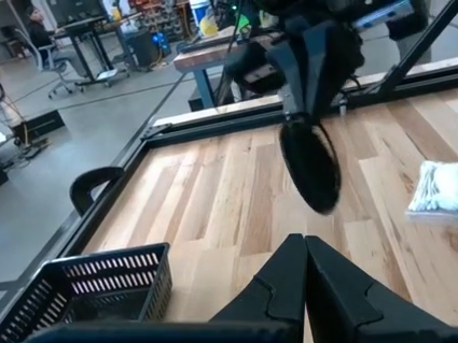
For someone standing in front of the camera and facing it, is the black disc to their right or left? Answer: Left.
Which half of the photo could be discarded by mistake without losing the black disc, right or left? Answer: Left.
